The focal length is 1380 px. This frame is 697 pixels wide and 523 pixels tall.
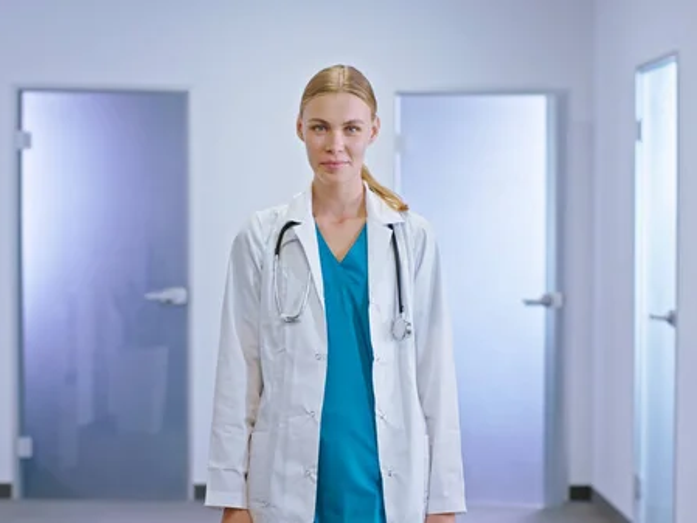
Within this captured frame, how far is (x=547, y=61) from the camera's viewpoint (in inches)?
245

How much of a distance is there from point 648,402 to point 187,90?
2435 millimetres

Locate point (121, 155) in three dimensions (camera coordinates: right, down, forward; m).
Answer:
(-1.02, -0.48, 6.19)

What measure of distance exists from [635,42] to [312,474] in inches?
146

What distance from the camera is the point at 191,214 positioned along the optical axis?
20.3 feet

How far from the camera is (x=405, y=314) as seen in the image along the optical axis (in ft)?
7.19

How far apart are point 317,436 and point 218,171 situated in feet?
13.6

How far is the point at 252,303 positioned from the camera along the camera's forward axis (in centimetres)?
222

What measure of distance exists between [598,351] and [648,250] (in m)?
0.86

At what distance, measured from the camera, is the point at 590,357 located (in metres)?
6.25

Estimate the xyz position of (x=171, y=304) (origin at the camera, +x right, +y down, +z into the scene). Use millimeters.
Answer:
(-802, 197, 6227)

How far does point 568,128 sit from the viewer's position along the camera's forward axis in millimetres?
6228

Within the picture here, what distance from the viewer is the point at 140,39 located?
6.16m

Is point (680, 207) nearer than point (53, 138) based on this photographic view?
Yes

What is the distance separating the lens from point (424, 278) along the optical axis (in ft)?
7.38

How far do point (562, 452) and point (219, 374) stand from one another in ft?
14.1

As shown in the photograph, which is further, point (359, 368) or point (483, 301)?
point (483, 301)

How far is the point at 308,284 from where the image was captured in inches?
86.2

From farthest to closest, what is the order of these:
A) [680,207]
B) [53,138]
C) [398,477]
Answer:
[53,138] → [680,207] → [398,477]

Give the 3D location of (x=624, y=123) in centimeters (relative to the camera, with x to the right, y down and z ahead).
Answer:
(113, -56, 565)

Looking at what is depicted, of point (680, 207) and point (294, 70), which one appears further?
point (294, 70)

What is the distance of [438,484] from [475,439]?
406 cm

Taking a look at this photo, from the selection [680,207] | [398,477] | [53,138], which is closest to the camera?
[398,477]
